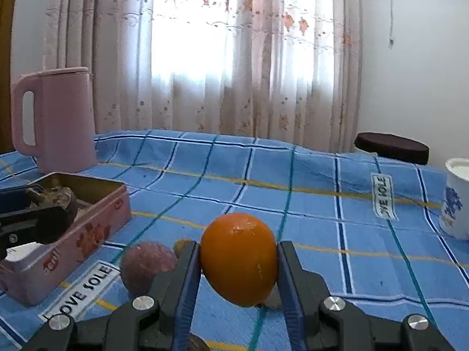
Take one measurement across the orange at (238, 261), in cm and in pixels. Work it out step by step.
Physical size ≈ 4.1 cm
Edges: (236, 212), (240, 307)
Size in pixels = sqrt((240 - 236)^2 + (307 - 212)^2) = 95 px
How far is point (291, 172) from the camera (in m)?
0.47
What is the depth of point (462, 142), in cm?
177.1
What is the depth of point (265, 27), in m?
1.50
